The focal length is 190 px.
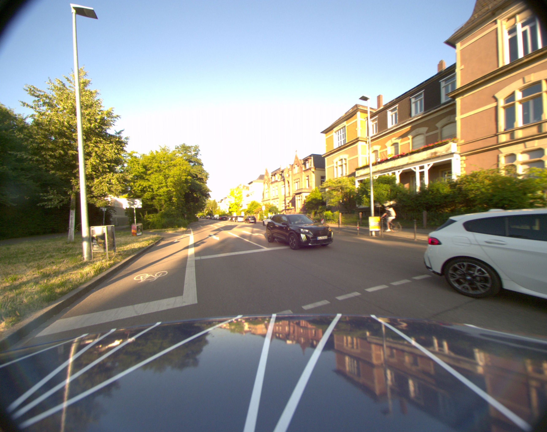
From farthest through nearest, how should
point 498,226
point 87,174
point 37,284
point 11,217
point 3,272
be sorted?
point 11,217, point 87,174, point 3,272, point 37,284, point 498,226

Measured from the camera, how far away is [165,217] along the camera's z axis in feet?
84.3

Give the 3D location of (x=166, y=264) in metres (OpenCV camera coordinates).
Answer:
(-4.05, 1.74, 7.17)

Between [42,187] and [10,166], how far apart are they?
17.4 ft

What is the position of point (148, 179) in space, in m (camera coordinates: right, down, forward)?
(-17.50, -5.36, 26.66)

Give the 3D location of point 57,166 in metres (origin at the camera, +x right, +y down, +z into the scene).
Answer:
(-11.96, -2.82, 10.57)

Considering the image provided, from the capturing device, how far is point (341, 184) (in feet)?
73.4

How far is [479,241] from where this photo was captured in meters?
3.19

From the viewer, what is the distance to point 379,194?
16.8 meters

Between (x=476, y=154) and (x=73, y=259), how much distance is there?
24856 millimetres

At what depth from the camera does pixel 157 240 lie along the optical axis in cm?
1392

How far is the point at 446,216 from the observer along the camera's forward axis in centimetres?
1317

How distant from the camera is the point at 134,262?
26.2 ft

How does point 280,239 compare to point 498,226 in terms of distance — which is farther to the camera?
point 280,239

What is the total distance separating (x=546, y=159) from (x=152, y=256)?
22.9 metres

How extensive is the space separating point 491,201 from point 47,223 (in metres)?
38.0

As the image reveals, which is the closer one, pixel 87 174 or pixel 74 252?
pixel 74 252

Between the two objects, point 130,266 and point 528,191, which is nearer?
point 130,266

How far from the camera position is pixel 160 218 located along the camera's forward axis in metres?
25.7

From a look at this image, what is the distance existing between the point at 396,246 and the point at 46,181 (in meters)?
28.7

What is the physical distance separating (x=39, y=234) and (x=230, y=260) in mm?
26875

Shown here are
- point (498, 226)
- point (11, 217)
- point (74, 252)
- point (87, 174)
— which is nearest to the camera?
point (498, 226)

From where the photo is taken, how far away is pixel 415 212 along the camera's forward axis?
15195 mm
